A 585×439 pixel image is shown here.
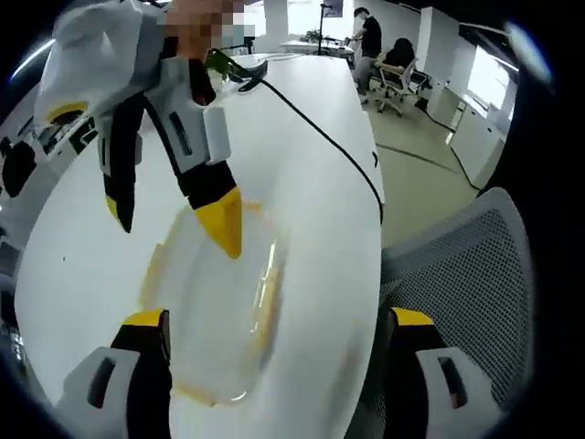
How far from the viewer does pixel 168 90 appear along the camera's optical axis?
7.0 centimetres

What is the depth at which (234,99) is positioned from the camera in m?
0.497

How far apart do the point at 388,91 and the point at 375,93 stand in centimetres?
30.9

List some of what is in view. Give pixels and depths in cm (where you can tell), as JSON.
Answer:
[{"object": "container", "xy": [215, 302], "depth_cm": 19.6}, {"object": "mesh chair", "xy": [466, 273]}]

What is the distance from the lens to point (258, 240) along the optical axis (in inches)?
9.39

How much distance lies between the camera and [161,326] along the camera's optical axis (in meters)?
0.069

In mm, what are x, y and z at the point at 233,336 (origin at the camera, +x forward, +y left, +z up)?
(175, 58, -122)

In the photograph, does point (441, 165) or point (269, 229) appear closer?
point (269, 229)

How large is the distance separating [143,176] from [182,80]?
13.82 inches

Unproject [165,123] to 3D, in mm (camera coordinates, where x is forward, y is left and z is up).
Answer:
(81, 66, 53)

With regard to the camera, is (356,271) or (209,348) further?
(356,271)

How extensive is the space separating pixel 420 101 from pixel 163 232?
361.3 centimetres

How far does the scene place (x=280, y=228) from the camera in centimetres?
24.9

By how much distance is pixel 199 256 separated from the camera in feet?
0.742

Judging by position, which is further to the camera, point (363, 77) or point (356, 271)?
point (363, 77)

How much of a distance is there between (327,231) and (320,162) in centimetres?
13.6

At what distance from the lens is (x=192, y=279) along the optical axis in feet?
0.686

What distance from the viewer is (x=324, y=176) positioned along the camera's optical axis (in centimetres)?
30.1
